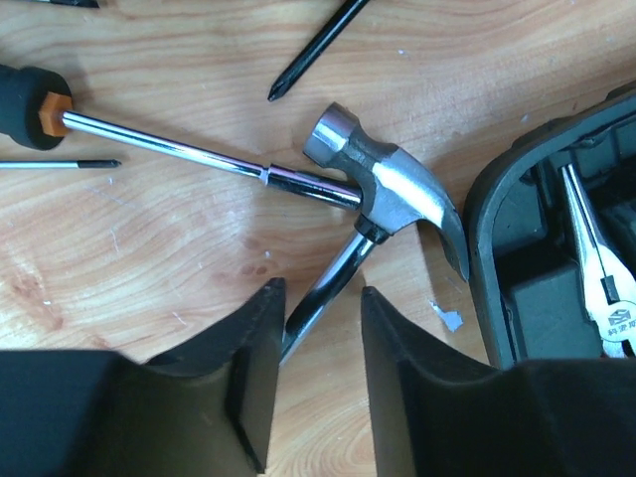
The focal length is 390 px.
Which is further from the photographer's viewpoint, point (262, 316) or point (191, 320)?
point (191, 320)

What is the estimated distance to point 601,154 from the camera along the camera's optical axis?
0.430ft

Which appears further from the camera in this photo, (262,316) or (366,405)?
(366,405)

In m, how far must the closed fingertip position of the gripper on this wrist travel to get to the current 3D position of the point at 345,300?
0.01

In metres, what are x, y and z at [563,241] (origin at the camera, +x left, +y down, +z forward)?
(-0.082, 0.000, 0.131)

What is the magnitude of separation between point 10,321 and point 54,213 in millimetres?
53

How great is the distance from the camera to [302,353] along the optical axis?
162 mm

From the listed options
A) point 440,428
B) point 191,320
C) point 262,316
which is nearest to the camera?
point 440,428

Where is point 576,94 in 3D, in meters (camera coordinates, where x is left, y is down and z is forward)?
(-0.088, -0.051, 0.133)

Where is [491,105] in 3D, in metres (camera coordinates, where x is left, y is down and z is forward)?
(-0.058, -0.047, 0.134)

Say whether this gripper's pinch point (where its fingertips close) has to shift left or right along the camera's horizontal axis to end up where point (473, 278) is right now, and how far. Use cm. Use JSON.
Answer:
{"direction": "right", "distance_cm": 5.0}

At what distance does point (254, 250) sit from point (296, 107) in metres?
0.06

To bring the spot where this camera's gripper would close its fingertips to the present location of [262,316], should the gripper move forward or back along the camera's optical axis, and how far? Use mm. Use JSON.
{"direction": "back", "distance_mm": 45}

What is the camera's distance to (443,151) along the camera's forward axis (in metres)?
0.14

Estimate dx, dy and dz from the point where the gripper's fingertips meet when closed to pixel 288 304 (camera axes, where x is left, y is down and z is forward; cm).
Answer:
(1.3, 0.6, 0.6)

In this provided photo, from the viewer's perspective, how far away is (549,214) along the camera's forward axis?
0.14 m

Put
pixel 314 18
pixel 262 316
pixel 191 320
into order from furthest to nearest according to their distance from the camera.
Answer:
pixel 191 320 → pixel 314 18 → pixel 262 316

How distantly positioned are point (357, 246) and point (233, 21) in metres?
0.09

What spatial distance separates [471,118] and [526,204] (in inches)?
1.40

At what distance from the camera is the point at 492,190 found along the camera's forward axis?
0.357ft

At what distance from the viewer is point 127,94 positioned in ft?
0.43

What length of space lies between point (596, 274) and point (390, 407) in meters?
0.09

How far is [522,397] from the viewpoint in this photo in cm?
3.6

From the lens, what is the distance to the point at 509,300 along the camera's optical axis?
0.12 metres

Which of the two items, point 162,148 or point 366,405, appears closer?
point 162,148

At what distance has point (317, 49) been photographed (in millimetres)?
124

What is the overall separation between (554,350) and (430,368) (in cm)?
8.5
